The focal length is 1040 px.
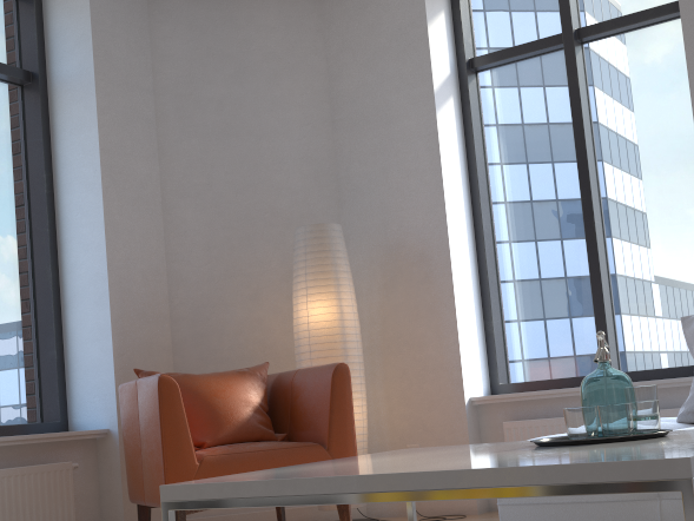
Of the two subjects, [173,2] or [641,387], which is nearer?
[641,387]

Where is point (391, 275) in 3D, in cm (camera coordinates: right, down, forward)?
(24, 8, 570)

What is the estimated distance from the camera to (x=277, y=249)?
578 cm

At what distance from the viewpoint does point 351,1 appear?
19.6ft

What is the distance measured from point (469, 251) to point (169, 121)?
179cm

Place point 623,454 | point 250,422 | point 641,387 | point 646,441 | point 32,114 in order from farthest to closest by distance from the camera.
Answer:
point 32,114 > point 250,422 > point 641,387 > point 646,441 > point 623,454

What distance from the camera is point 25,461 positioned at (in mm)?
4773

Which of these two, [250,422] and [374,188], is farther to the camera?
[374,188]

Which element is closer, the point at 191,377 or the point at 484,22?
the point at 191,377

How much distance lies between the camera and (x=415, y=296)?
221 inches

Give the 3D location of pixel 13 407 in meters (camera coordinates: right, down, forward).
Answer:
(-1.67, 0.73, 5.16)

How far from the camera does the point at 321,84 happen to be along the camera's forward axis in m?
6.00

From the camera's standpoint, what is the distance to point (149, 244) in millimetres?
5530

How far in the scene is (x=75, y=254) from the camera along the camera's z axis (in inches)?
211

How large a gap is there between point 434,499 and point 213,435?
2.77 metres

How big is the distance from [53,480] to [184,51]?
97.2 inches

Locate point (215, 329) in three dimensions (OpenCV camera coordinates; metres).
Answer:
(-0.71, 0.37, 5.63)

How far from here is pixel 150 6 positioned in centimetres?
584

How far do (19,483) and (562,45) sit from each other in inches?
141

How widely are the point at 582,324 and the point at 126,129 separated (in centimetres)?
263

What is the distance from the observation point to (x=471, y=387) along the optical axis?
5.51 m

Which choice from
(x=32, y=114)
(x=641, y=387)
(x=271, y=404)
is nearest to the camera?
(x=641, y=387)

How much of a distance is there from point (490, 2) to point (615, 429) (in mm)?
4124
